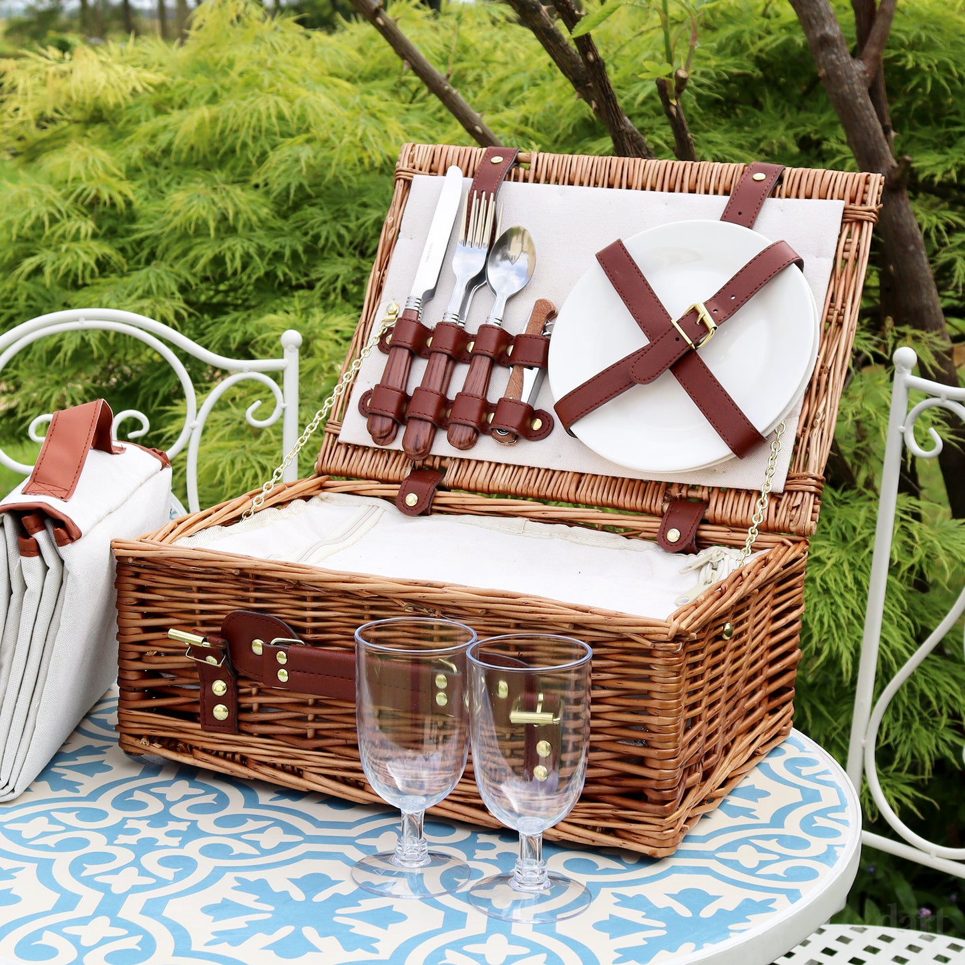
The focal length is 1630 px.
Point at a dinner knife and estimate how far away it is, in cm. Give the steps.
Position in the image: (420, 296)
Edges: (375, 443), (457, 167)
Span in the image = √((457 - 375)² + (443 - 167)²) = 288 px
Physical span ≈ 22.8 cm
Depth = focal length × physical span / span in the image = 1630 × 22.8 / 288 = 129.0 cm
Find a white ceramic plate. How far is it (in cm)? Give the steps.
Position in the image: (732, 354)
Edges: (573, 425), (803, 279)
Span in the image = √((803 - 573)² + (425 - 279)²) = 272 px
Physical span ≈ 20.2 cm
Depth = focal length × physical span / span in the image = 1630 × 20.2 / 272 = 121.1 cm
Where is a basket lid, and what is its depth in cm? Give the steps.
Position in the image: (566, 249)
Edges: (350, 346), (856, 311)
Span in the image = √((856 - 350)² + (346 - 311)²) = 507 px
Physical span ≈ 38.8 cm
Depth = focal length × physical span / span in the image = 1630 × 38.8 / 507 = 124.7 cm
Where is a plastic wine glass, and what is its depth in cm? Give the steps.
Position in the image: (530, 760)
Edges: (530, 636), (530, 923)
Span in the image = 923 - 636 = 287 px
Physical span ≈ 15.6 cm
Depth = focal length × physical span / span in the image = 1630 × 15.6 / 287 = 88.6 cm
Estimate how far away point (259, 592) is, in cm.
102.2
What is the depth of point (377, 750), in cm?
90.9
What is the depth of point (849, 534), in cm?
146.5
